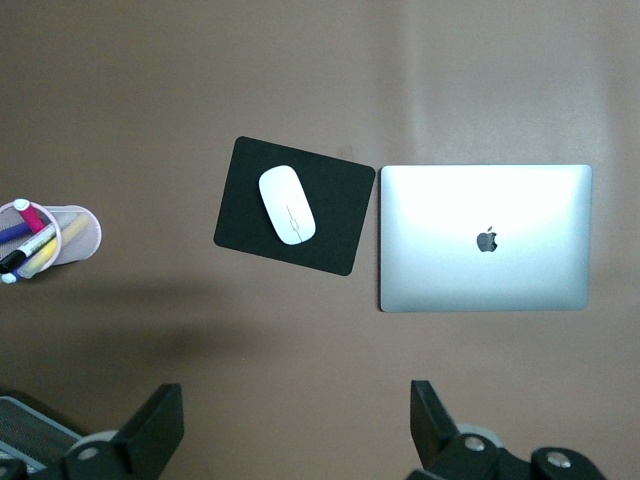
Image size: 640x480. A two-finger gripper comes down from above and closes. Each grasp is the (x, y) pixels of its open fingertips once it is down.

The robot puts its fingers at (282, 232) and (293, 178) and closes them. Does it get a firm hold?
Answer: No

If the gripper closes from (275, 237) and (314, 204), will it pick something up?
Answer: Yes

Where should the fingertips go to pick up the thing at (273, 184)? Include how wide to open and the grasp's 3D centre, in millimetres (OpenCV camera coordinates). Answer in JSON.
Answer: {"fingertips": [[262, 215], [313, 195]], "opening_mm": 77, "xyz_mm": [-50, -55, 552]}

